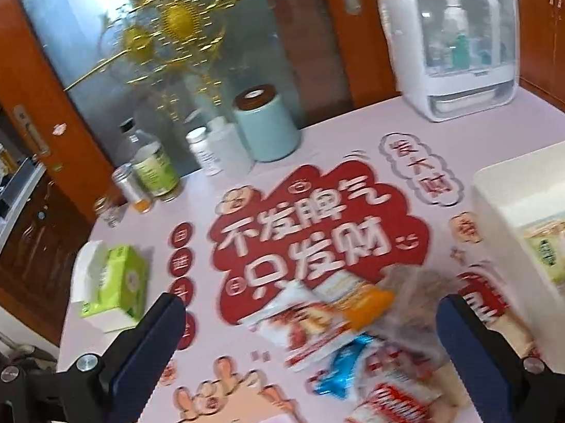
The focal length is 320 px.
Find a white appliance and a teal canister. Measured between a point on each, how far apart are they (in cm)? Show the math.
White appliance: at (451, 73), depth: about 50.6 cm
Teal canister: at (262, 115), depth: about 57.1 cm
Difference across the image: about 36.0 cm
Depth difference = 57.1 - 50.6 = 6.5 cm
Distance = sqrt(difference across the image^2 + depth difference^2) = sqrt(36.0^2 + 6.5^2) = 36.6 cm
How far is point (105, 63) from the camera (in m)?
0.52
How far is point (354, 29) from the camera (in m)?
0.60
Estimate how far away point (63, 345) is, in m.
0.43
